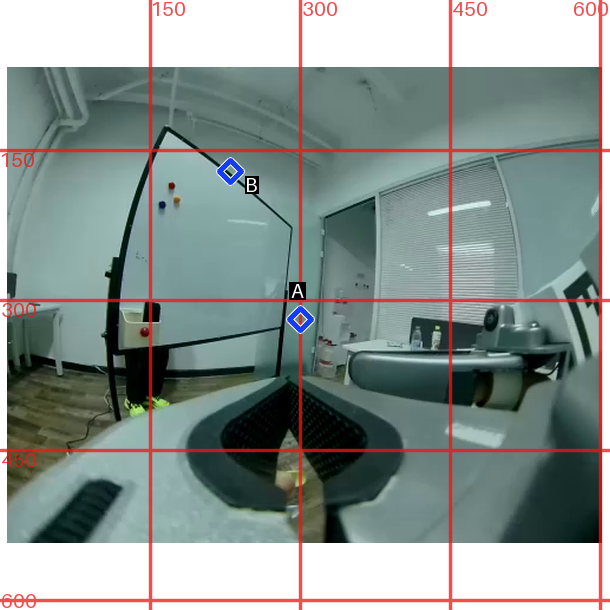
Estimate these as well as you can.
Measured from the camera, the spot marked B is 1.808 meters away.
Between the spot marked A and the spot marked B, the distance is 2.174 meters.
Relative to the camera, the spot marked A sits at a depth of 2.393 meters.
